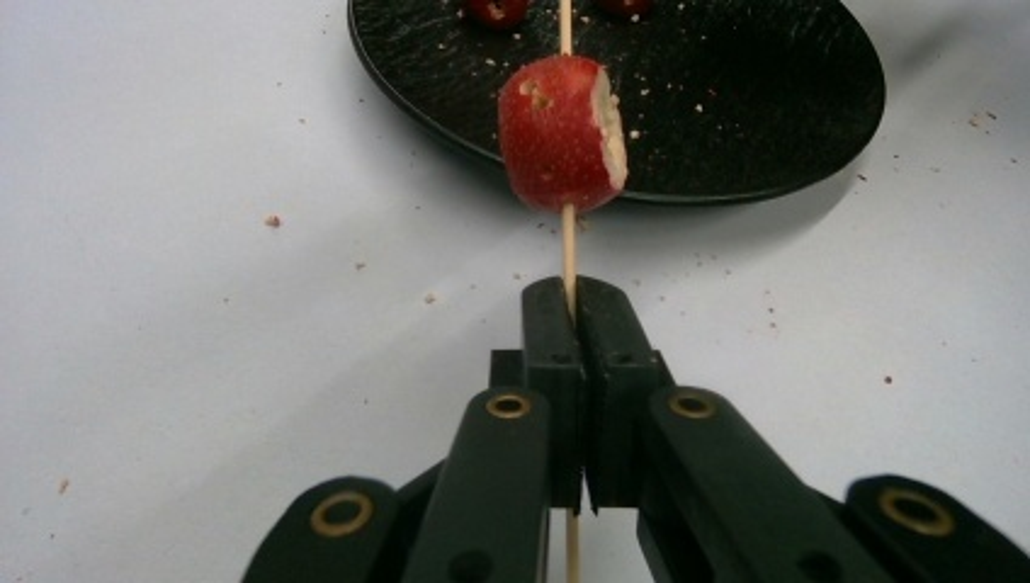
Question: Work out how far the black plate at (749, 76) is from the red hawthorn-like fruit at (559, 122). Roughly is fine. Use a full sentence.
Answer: Between the black plate at (749, 76) and the red hawthorn-like fruit at (559, 122), the distance is 163 mm.

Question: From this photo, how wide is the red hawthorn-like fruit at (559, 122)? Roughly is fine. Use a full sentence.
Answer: The real width of the red hawthorn-like fruit at (559, 122) is roughly 21 mm.

